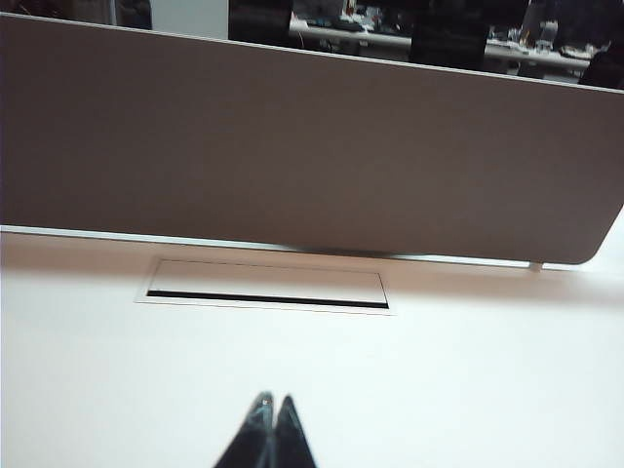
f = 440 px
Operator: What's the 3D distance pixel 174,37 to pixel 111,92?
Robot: roughly 12.4cm
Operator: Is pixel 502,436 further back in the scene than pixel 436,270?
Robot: no
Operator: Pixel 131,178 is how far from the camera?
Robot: roughly 71.3cm
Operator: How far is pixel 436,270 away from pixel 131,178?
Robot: roughly 55.7cm
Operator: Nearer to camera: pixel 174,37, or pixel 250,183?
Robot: pixel 174,37
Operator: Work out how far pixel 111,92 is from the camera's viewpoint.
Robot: roughly 63.4cm
